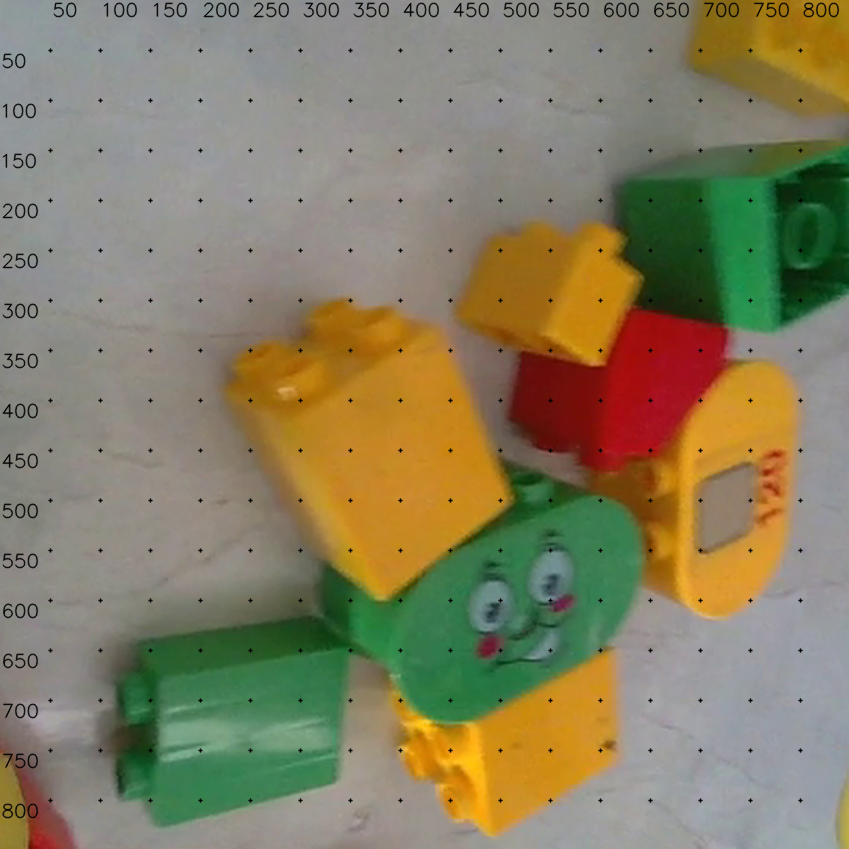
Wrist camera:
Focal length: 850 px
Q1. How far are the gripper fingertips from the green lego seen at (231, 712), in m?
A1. It measures 0.074 m.

